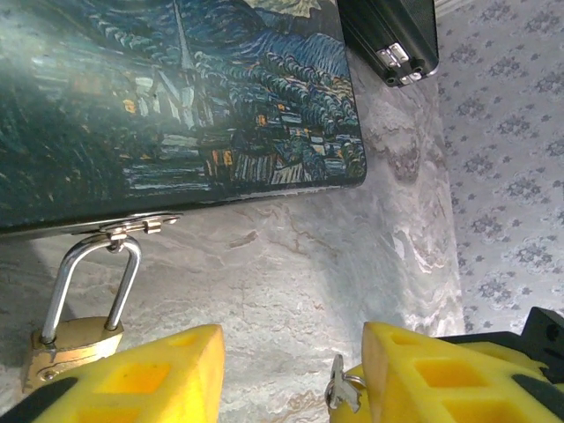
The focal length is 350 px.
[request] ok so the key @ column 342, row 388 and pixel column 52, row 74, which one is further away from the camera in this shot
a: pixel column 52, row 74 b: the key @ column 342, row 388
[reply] b
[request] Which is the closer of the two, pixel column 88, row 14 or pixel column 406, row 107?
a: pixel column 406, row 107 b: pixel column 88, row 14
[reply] b
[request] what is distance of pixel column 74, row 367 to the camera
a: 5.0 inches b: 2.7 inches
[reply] a
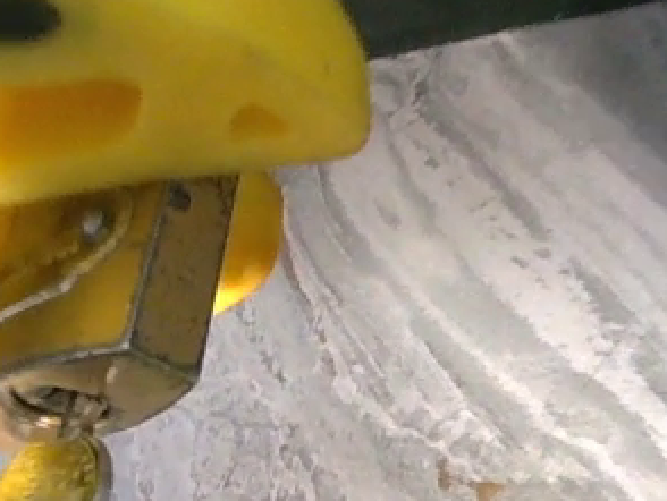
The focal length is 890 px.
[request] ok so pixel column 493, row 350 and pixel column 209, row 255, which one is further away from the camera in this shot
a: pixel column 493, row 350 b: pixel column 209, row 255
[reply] a
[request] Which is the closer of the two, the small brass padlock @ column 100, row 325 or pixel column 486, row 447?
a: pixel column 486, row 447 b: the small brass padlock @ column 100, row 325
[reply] b
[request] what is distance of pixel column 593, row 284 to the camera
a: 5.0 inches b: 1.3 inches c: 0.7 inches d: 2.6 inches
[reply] a
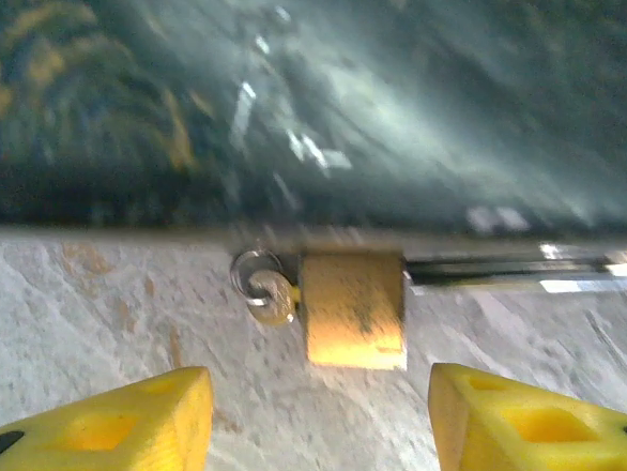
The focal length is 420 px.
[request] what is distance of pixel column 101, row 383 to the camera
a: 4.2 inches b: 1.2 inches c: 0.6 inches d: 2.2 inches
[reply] a
